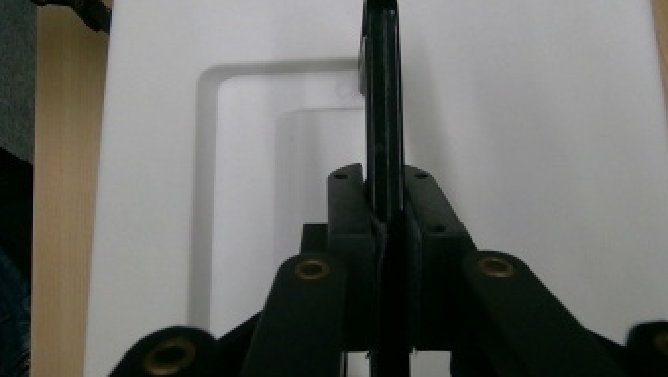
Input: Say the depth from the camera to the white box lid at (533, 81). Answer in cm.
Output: Approximately 12.4 cm
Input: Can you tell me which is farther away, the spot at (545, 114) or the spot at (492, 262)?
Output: The spot at (545, 114)
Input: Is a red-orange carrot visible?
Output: No
